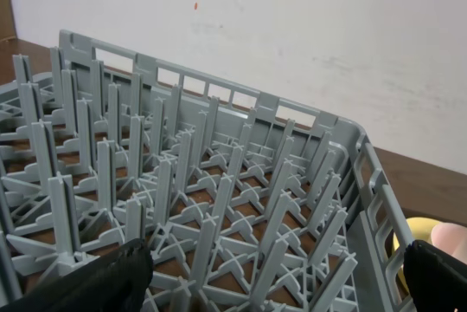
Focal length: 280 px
In which direction and by how much should the end effector translate sideways to align with the grey dish rack at <137, 159> (inches)? Count right as positive. -6.0
how much further forward from the fingertips to the grey dish rack at <137, 159>
Answer in inches. 8.2
Say the depth of the pink bowl at <449, 233>. Answer in inches. 14.6
